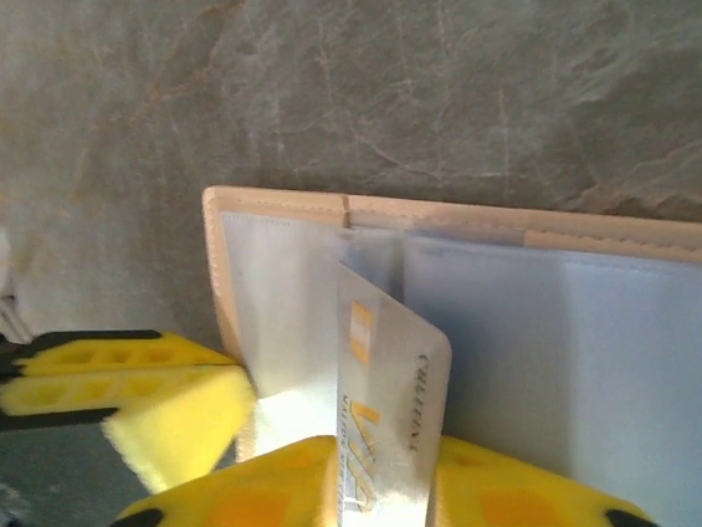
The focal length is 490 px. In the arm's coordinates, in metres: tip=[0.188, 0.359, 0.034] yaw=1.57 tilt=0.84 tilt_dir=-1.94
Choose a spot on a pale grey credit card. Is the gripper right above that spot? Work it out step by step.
Pale grey credit card: at (394, 359)
Going straight down, the gripper lands at: (386, 456)
Offset right in the image: about 0.003 m
Offset up in the image: about 0.021 m
Image right, in the arm's axes = (cos(yaw), sin(yaw)) = (cos(1.57), sin(1.57)) = (0.001, 1.000)
Image up, in the arm's axes = (-sin(yaw), cos(yaw)) = (-1.000, 0.001)
Move = offset right * image right + offset up * image up = 0.003 * (0.001, 1.000) + 0.021 * (-1.000, 0.001) = (-0.021, 0.003) m
New position = tip + move = (0.188, 0.359) + (-0.021, 0.003) = (0.167, 0.362) m
Distance to move = sqrt((-0.021)^2 + 0.003^2) = 0.021 m
Lined up (within 0.02 m)? 0.021 >= 0.02, so no
